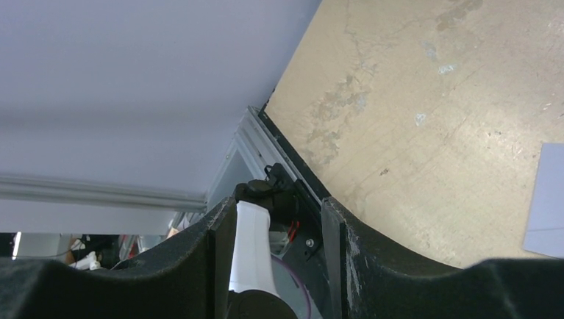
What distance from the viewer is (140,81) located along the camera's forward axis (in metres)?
0.63

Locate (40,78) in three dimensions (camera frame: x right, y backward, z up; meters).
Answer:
(-0.420, -0.554, 0.141)

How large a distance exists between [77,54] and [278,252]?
50.4 centimetres

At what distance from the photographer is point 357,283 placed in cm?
10.4

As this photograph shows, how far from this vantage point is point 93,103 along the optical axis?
61.9 centimetres

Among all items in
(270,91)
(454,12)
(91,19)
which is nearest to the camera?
(454,12)

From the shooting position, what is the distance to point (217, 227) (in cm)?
12.1

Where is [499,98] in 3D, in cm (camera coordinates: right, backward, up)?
(24.7, -36.1, 6.9)

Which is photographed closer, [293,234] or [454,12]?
[454,12]

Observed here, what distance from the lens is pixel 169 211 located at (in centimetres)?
83.6

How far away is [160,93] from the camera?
2.174 ft

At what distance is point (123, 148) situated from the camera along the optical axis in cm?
70.3

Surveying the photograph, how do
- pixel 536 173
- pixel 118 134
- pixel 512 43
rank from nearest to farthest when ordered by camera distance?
pixel 536 173, pixel 512 43, pixel 118 134

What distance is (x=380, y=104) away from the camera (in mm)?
489

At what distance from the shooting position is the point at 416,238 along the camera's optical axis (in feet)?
1.34

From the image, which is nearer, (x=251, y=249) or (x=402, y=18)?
(x=251, y=249)

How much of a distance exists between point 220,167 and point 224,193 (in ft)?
0.25

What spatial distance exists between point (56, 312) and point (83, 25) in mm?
626

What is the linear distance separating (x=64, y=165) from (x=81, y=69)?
22.5 centimetres

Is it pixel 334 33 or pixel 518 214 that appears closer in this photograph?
pixel 518 214

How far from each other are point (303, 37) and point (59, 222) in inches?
28.52

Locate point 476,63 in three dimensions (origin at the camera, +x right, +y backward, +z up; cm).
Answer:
(23.6, -38.8, 11.7)

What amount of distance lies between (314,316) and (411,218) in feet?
0.76
